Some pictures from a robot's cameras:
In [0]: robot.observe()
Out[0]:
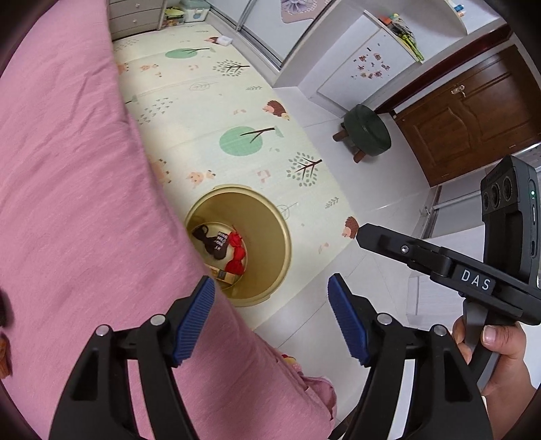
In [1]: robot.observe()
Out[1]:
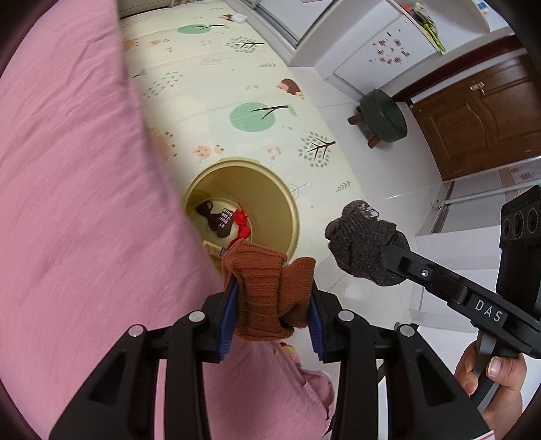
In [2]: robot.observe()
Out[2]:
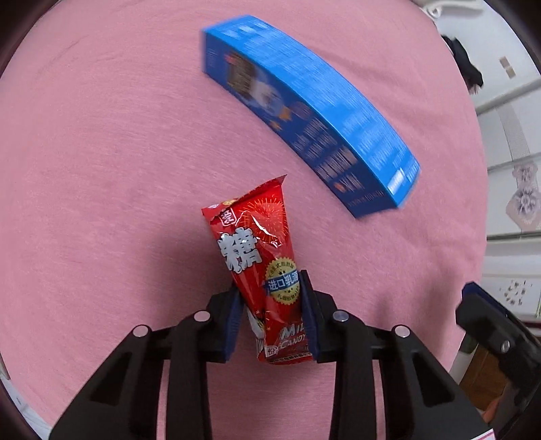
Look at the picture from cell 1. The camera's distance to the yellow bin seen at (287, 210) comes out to 20.7 inches.
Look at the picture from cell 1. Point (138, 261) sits 5.8 inches from the camera.
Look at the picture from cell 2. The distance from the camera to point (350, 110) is 3.7 inches.
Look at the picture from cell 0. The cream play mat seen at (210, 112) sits 32.5 inches from the camera.
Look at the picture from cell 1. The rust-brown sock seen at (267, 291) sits 3.9 inches from the camera.
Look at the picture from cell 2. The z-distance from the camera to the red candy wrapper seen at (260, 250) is 3.7 inches.
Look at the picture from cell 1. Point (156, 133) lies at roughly 24.4 inches from the camera.
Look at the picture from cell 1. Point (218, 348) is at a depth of 2.6 inches.
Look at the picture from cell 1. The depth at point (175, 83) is 26.0 inches.
